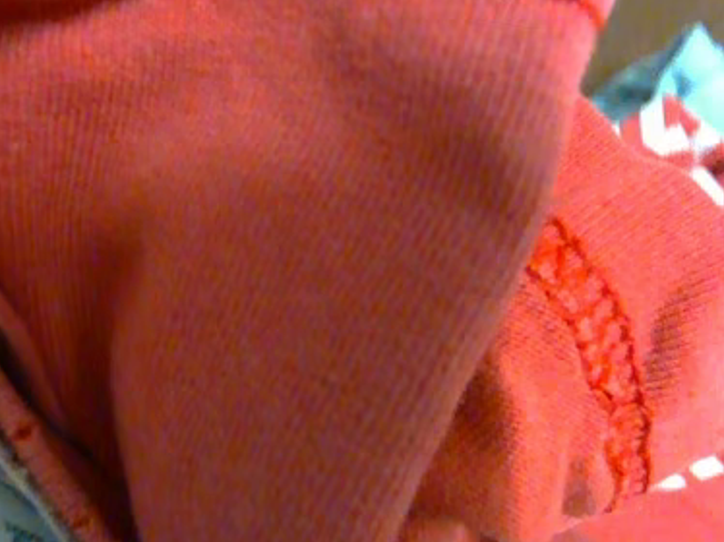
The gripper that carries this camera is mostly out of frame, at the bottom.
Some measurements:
Q1. The blue cloth at (690, 72): left or right of the hand?
A1. To center on the blue cloth at (690, 72), the arm must translate right.

Q2. Distance the end effector must still advance to come level with the blue cloth at (690, 72) (millimeters)?
A2. The along-axis distance from the fingertips to the blue cloth at (690, 72) works out to 197 mm.

